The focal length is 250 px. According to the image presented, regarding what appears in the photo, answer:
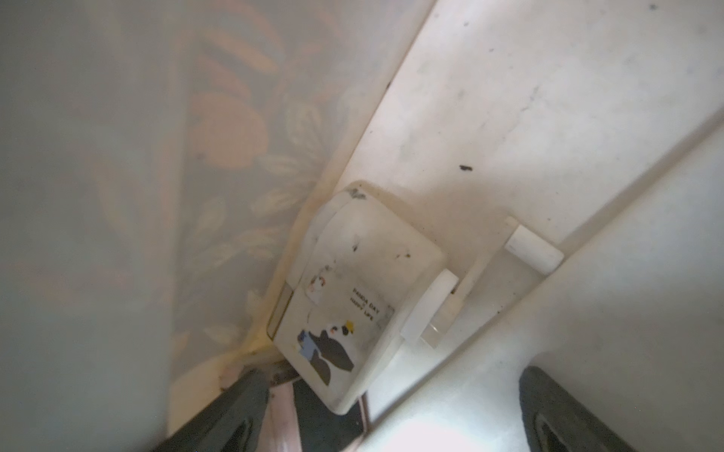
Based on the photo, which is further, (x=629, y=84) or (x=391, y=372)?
(x=391, y=372)

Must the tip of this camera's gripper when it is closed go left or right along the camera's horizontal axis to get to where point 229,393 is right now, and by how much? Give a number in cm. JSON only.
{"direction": "left", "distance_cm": 4.4}

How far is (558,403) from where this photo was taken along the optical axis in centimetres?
7.7

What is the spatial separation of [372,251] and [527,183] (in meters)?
0.065

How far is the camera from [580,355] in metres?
0.090

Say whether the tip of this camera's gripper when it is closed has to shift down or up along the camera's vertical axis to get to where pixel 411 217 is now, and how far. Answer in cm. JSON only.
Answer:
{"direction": "up", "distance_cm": 5.5}

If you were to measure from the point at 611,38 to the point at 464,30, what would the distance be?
53 millimetres

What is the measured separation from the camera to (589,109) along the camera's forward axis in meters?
0.089

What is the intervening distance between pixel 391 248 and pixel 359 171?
54mm

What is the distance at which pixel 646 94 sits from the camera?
8.1 cm

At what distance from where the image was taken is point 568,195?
9.2 centimetres

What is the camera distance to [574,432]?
0.229 ft

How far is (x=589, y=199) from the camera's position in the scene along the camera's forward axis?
0.089 metres

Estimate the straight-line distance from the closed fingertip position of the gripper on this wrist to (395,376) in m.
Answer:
0.040

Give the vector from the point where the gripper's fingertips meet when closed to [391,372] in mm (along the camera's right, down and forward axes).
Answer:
(13, 18, 33)

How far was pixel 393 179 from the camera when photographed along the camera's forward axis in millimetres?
129

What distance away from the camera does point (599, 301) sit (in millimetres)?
87

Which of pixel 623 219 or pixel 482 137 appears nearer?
pixel 623 219

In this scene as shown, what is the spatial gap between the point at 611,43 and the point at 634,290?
0.078 metres

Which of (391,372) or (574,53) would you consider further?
(391,372)

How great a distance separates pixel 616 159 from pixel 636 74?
26mm

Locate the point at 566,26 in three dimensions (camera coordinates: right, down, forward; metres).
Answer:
(0.074, -0.070, 0.093)

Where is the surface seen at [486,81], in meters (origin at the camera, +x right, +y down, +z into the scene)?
(0.051, -0.059, 0.108)

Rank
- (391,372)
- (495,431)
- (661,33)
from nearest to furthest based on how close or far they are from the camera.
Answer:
(661,33)
(495,431)
(391,372)

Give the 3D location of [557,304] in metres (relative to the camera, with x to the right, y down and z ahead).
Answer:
(0.071, 0.026, 0.093)

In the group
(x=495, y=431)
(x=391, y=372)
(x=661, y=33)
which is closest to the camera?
(x=661, y=33)

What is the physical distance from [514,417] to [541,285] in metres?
0.050
